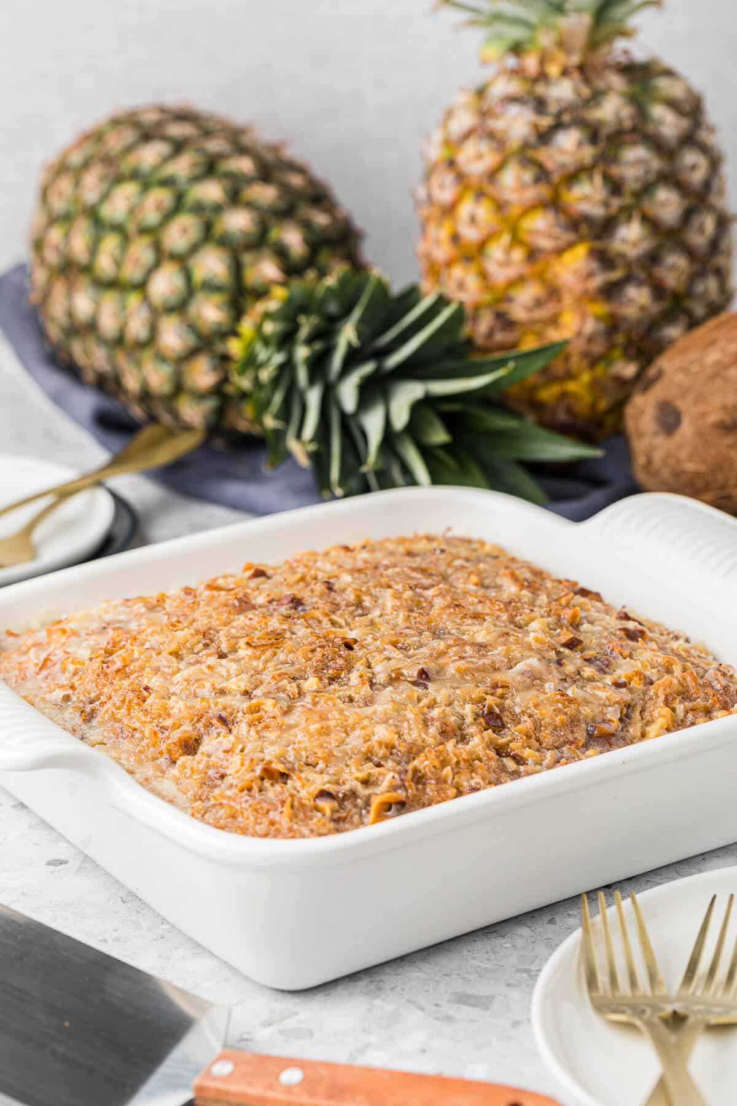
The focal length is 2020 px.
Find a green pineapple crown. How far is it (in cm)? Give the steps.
Position in the image: (386, 392)
Edges: (236, 342), (594, 454)
Size in pixels = √((594 - 236)² + (454 - 342)²) = 375 px
Actual size ≈ 14.1 cm
Depth = focal length · actual size / size in pixels = 2020 · 14.1 / 375 = 76.0 cm
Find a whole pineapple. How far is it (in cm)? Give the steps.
Position in the image: (172, 252)
Edges: (77, 370), (263, 144)
Size in pixels = √((263 - 77)² + (370 - 144)²) = 293 px
Actual size ≈ 12.2 cm
Depth = focal length · actual size / size in pixels = 2020 · 12.2 / 293 = 84.1 cm
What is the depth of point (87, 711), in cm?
57.0
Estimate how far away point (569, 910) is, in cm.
54.5
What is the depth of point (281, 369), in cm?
76.4
